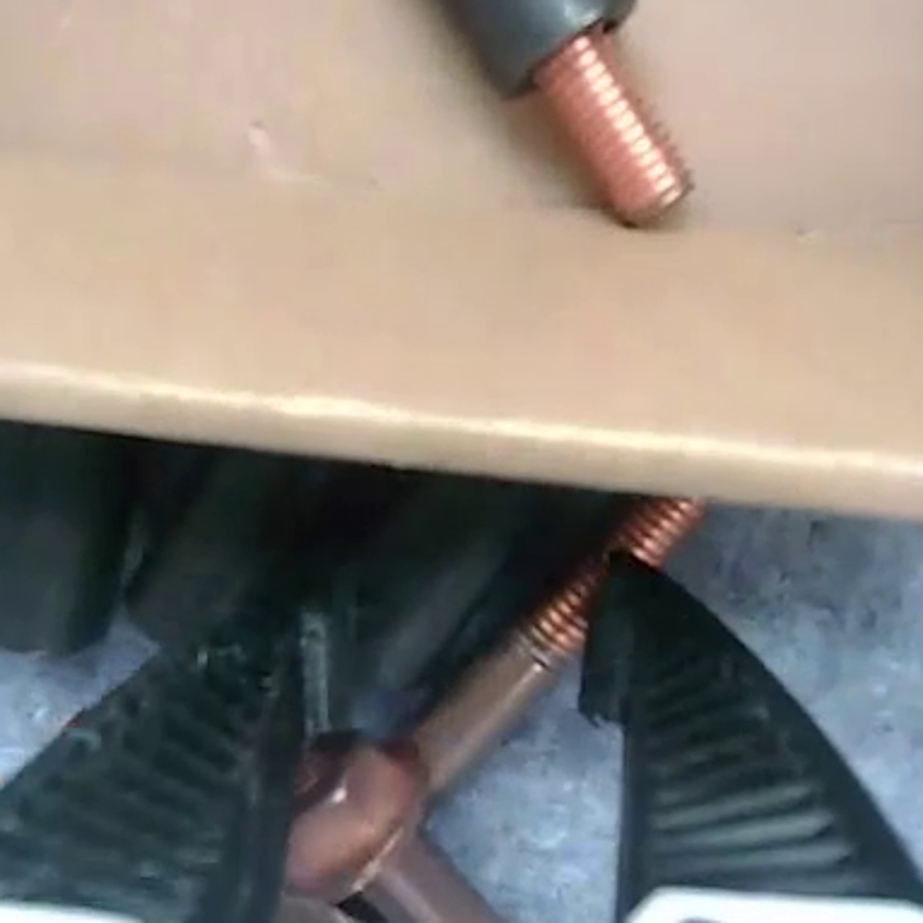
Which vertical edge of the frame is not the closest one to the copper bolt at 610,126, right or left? Left.
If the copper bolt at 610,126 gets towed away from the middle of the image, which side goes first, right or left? Right.
